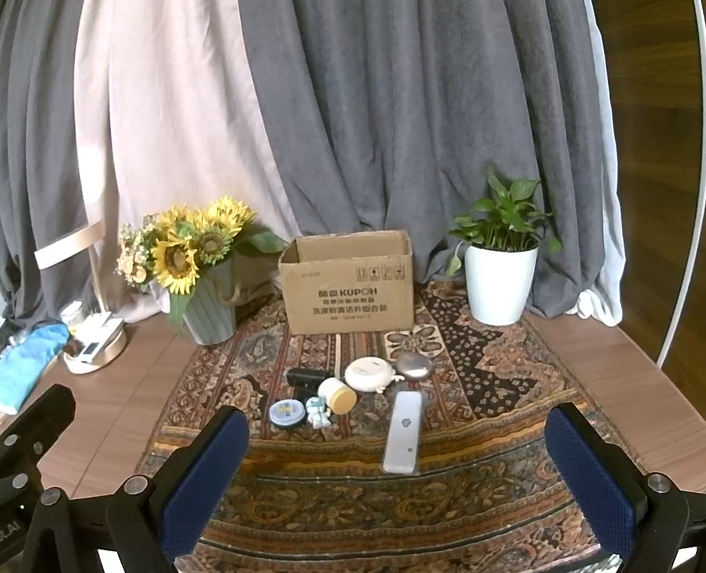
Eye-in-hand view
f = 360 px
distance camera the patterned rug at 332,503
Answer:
34 centimeters
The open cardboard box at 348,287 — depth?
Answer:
62 centimeters
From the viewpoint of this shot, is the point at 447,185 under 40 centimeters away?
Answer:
No
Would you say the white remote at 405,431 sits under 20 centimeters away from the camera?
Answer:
No
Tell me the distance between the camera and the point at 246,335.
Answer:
69 centimeters
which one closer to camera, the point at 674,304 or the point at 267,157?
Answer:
The point at 674,304
